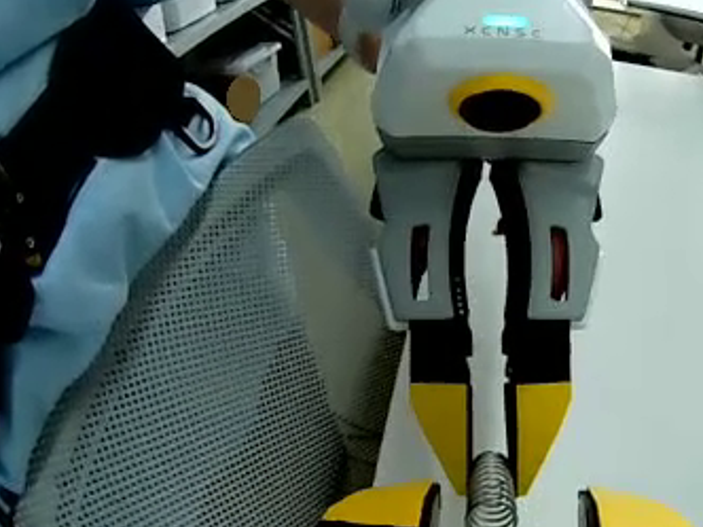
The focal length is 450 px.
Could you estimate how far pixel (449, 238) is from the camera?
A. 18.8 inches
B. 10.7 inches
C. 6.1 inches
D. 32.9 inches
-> C
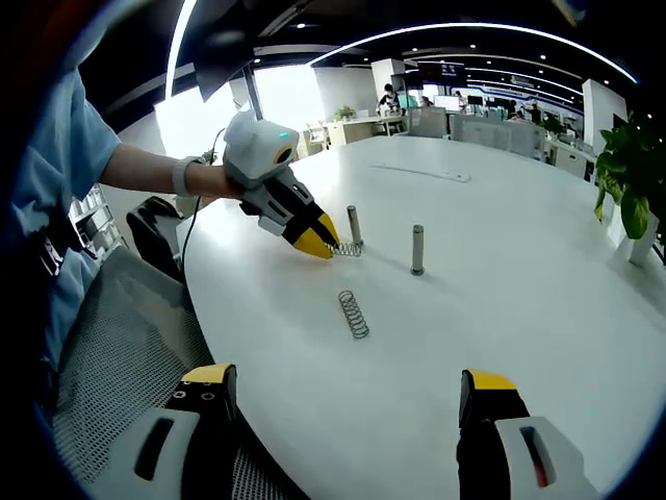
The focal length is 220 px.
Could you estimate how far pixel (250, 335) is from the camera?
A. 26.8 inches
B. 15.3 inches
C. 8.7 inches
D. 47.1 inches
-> C
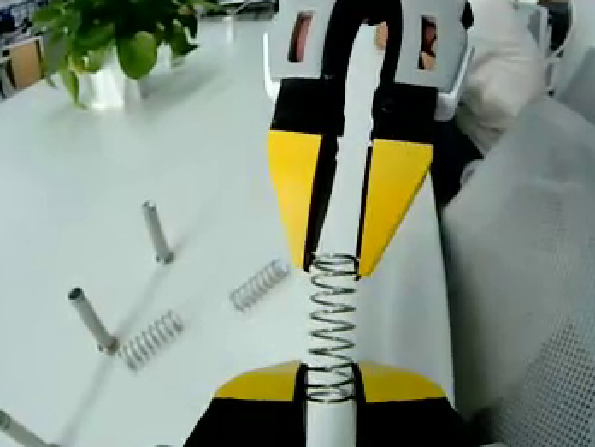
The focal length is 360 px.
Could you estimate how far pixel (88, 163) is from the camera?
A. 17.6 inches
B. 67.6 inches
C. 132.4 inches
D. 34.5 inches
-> A
